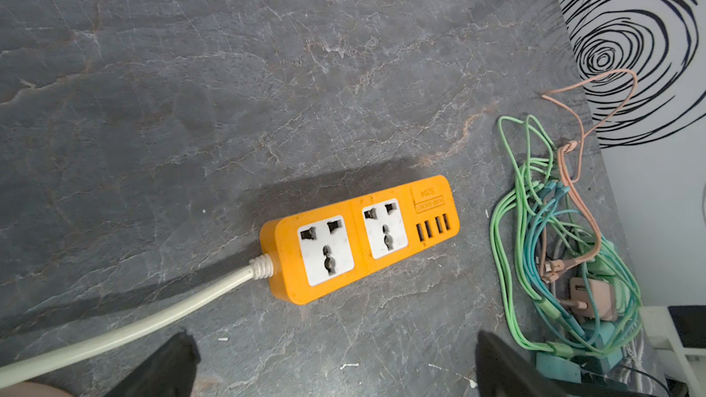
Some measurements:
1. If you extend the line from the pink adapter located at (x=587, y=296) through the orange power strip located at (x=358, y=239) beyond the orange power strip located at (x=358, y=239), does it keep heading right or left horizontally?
Left
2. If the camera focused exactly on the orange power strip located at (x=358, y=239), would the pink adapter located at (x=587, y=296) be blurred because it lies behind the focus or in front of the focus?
Behind the focus
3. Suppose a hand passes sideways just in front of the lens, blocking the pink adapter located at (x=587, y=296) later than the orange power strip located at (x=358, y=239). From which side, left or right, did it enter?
Left
